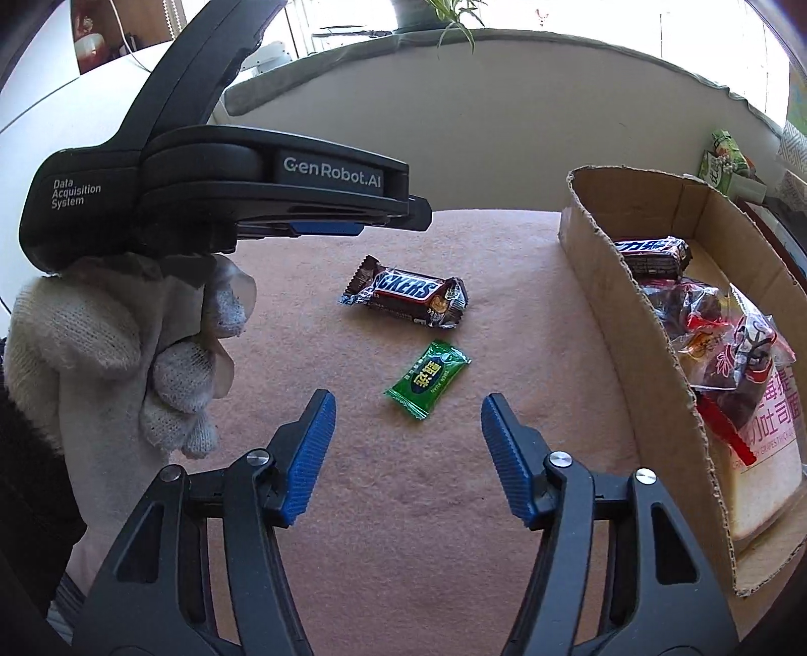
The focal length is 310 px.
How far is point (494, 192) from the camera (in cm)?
62.8
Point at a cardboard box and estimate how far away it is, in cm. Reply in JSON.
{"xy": [615, 203], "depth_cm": 18.8}
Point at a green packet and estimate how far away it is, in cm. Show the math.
Pixel: (418, 390)
Endpoints: (413, 365), (444, 389)
Span in the image = √((444 − 413)² + (389 − 365)²) = 39 px
Actual span ≈ 2.1 cm
Distance from the camera = focal length × actual span ÷ span in the image = 310 × 2.1 ÷ 39 = 16.7 cm
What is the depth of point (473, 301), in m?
0.194
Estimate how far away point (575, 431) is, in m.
0.129
